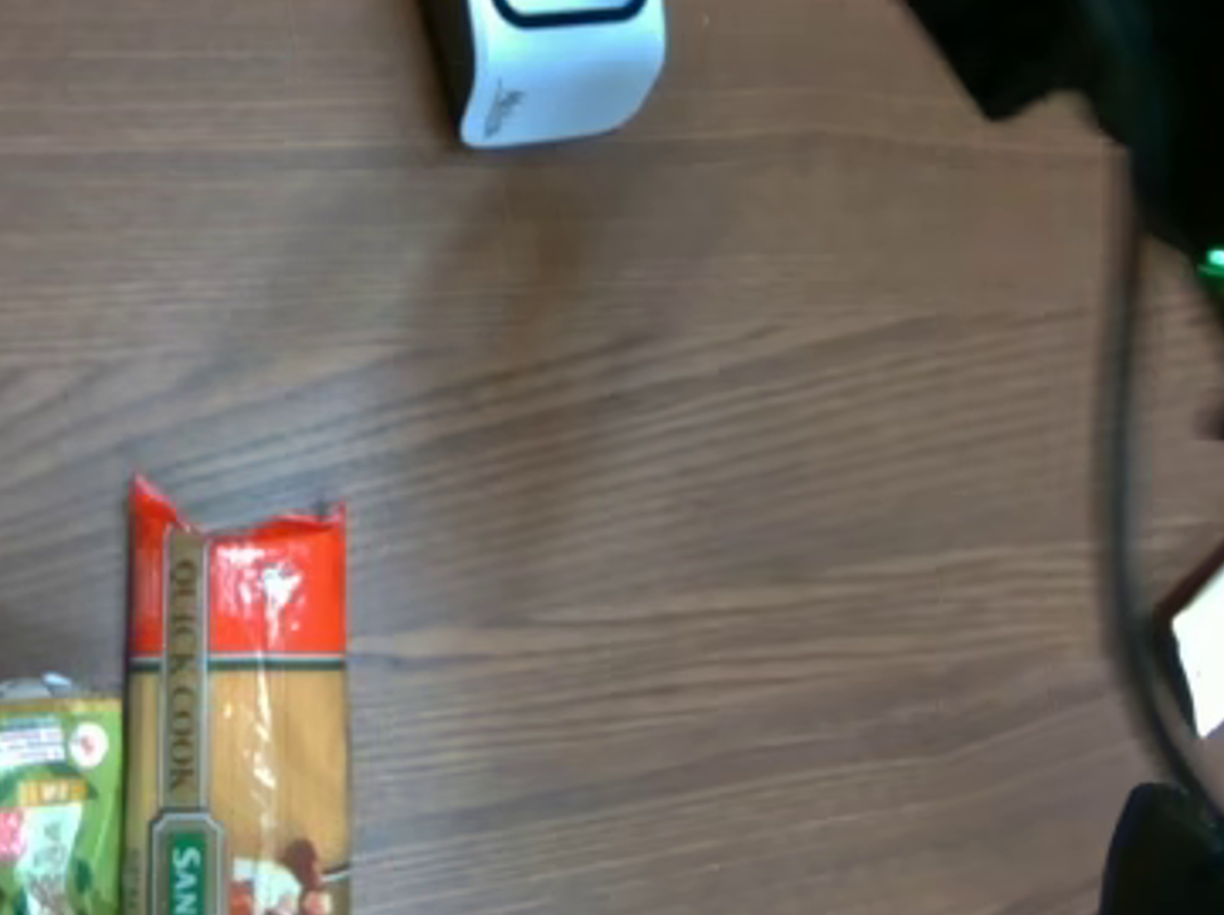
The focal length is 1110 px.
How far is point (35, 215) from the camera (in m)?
0.438
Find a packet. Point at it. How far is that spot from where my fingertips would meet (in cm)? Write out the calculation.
Where the fingertips would meet: pixel (496, 847), depth ≈ 9.5 cm
Packet: pixel (235, 672), depth ≈ 38.6 cm
Ahead = object depth - fingertip depth = 38.6 - 9.5 = 29.1 cm
Right of the fingertips ≈ -9.4 cm
Down from the fingertips ≈ 4.2 cm
Straight-line distance = √(ahead² + right² + down²) = √(29.1² + (-9.4)² + 4.2²) = 30.9 cm
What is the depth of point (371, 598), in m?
0.448
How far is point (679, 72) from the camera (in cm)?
54.5
